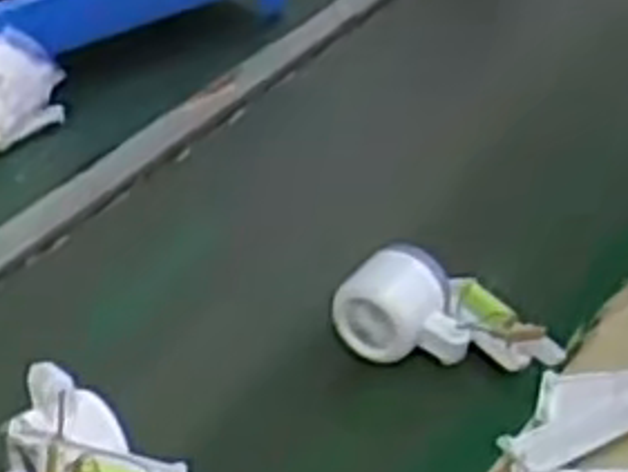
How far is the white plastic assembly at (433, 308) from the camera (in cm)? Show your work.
Edge pixels: (337, 335), (563, 348)
True size ≈ 13.8 cm
Size in the image = √((563 - 337)² + (348 - 335)²) = 226 px
Focal length ≈ 1340 px
Depth = focal length × true size / size in the image = 1340 × 13.8 / 226 = 81.8 cm
